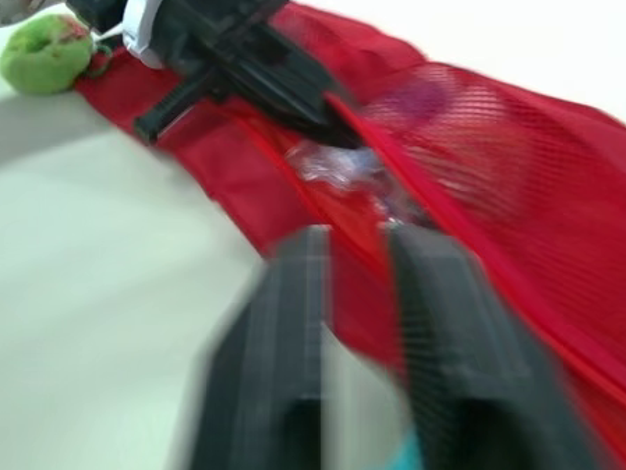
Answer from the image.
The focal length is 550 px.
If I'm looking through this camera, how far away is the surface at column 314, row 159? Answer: Approximately 239 mm
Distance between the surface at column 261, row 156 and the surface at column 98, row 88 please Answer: Approximately 123 mm
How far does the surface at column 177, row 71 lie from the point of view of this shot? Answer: Approximately 250 mm
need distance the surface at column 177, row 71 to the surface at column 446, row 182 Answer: Approximately 134 mm
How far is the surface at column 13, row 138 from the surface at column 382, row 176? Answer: Approximately 197 mm
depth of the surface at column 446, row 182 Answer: Approximately 212 mm
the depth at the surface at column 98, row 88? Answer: Approximately 303 mm
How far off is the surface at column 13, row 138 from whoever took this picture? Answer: Approximately 279 mm
